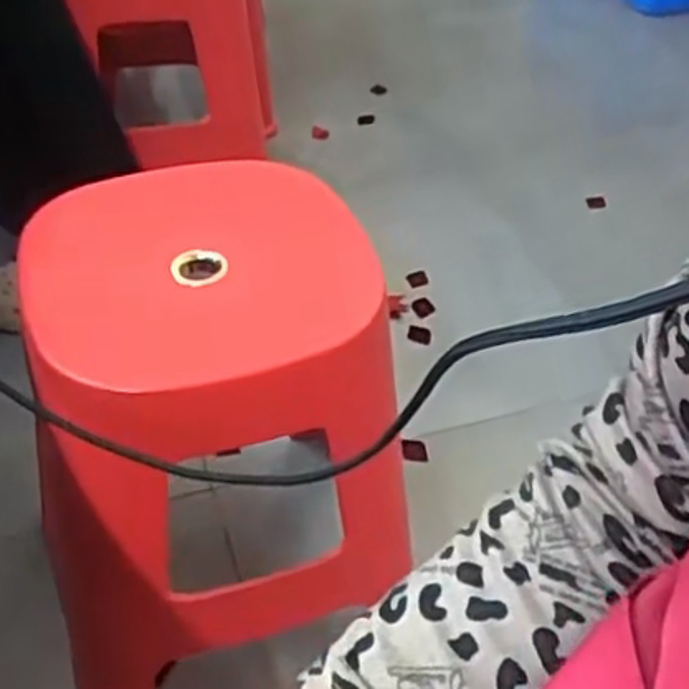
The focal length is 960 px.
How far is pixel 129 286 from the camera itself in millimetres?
756

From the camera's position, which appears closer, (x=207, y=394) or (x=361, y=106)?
(x=207, y=394)

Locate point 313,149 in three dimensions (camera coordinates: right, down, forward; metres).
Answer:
(-0.065, -0.405, 1.978)

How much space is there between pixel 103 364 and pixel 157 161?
0.80 m

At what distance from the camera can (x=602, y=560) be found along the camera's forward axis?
1.138 ft

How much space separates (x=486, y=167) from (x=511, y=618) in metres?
1.60

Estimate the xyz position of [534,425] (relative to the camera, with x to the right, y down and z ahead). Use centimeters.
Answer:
(25.8, 10.9, 132.5)

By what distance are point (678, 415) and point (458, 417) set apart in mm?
984

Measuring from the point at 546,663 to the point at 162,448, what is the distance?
436 mm

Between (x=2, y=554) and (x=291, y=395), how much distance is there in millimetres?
581

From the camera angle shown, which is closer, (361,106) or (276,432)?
(276,432)

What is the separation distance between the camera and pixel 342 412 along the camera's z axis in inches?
30.12

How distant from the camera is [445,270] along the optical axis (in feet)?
5.80

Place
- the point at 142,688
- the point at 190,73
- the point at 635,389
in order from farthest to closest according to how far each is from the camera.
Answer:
the point at 190,73, the point at 142,688, the point at 635,389

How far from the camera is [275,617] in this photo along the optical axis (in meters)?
0.87

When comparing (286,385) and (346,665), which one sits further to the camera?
(286,385)

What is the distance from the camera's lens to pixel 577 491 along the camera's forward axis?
354 mm

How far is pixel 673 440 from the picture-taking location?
1.063ft

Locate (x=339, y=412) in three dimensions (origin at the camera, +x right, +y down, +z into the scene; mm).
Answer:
(-4, 53, 765)

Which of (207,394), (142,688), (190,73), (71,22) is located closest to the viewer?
(207,394)

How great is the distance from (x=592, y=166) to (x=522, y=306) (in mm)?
399

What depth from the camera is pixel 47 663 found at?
102.4cm

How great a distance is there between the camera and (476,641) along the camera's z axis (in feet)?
1.12
